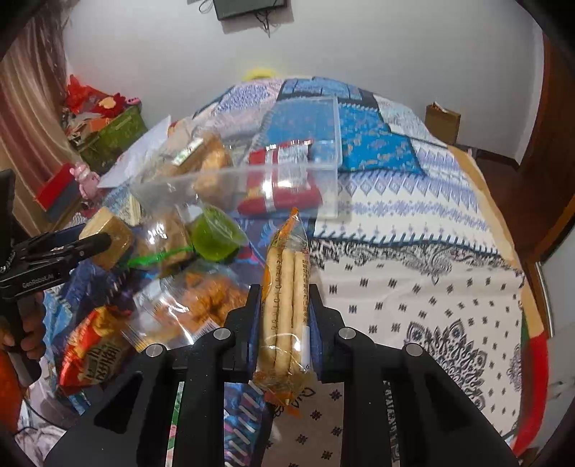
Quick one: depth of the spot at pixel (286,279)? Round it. 11 centimeters
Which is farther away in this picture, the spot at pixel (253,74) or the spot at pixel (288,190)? The spot at pixel (253,74)
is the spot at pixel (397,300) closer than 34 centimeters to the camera Yes
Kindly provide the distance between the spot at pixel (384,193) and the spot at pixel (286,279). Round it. 18 centimeters
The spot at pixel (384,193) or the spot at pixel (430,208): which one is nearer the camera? The spot at pixel (430,208)
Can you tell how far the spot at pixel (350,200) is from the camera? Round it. 23 centimeters
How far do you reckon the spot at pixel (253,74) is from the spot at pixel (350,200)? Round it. 130 centimeters
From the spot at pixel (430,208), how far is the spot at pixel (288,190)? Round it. 15 centimeters
